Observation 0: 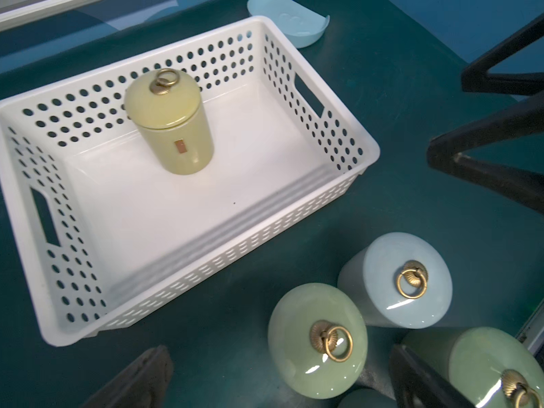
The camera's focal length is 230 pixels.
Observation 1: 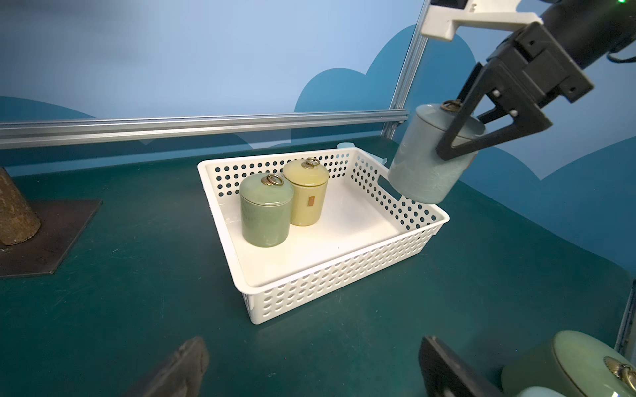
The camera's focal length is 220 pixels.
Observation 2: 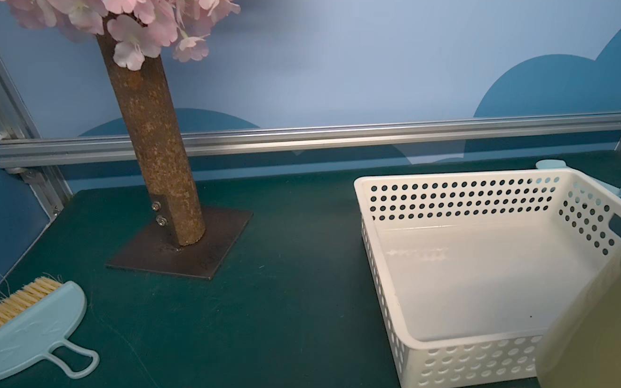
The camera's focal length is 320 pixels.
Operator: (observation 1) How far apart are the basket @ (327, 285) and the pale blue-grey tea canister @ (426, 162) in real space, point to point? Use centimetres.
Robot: 18.0 centimeters
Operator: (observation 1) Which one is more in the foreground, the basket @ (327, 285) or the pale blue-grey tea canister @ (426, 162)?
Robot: the pale blue-grey tea canister
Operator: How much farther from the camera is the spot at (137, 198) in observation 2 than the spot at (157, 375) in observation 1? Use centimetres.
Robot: 48.1 centimeters
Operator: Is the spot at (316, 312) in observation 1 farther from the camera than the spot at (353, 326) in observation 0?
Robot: yes
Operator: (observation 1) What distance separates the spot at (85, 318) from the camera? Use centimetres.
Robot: 23.9 centimeters
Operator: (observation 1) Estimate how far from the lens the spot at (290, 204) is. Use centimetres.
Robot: 32.7 centimeters
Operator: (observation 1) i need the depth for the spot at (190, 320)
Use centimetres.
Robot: 25.5 centimeters
